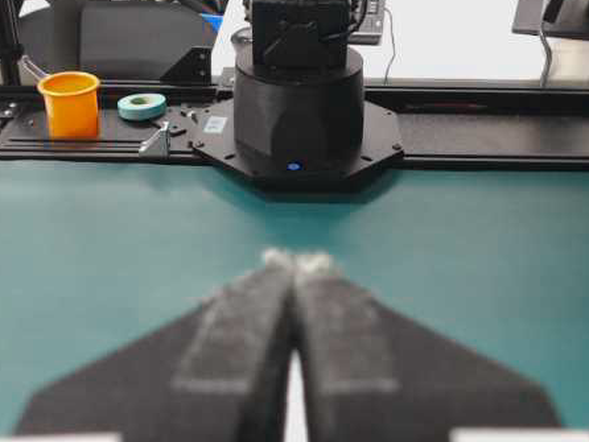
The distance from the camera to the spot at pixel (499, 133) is 74.8 cm.
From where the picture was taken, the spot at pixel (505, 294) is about 55.1 cm away.
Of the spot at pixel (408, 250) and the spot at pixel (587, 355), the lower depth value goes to the spot at pixel (587, 355).
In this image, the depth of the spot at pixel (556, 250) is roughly 59.9 cm.
